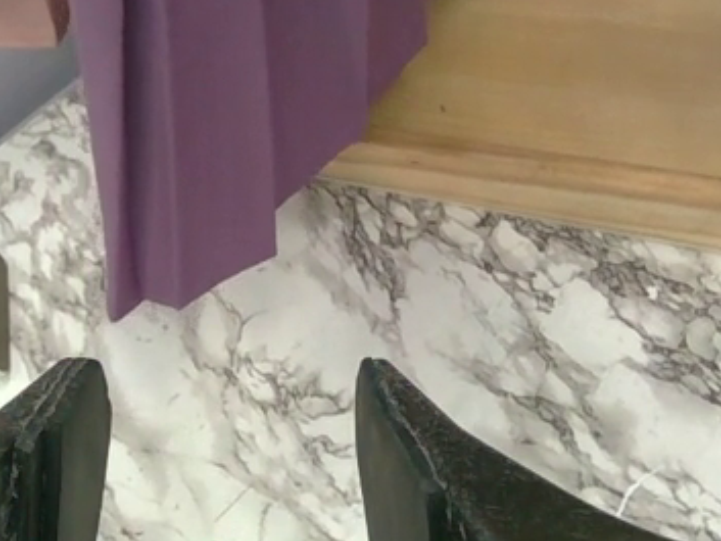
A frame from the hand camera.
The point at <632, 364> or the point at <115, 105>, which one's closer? the point at <115, 105>
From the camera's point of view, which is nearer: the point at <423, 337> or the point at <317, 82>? the point at <317, 82>
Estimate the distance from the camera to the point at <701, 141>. 21.9 inches
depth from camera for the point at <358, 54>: 17.4 inches
